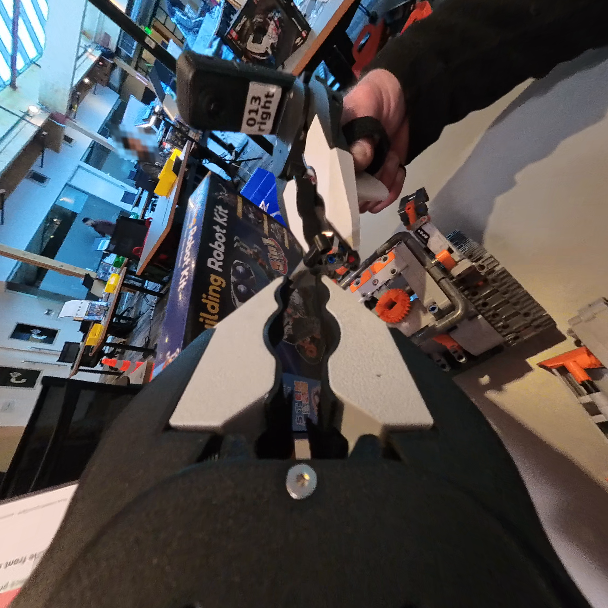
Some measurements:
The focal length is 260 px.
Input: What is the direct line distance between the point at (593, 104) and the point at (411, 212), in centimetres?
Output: 21.0 cm
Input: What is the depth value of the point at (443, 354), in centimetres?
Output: 23.5 cm
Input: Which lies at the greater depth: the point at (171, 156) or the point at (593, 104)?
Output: the point at (171, 156)
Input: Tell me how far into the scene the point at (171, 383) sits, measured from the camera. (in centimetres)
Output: 7.3 cm
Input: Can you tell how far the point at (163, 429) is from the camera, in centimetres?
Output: 6.2 cm
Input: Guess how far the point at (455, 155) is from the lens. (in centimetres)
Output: 33.8 cm
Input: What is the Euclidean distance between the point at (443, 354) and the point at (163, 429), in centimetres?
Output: 23.8 cm
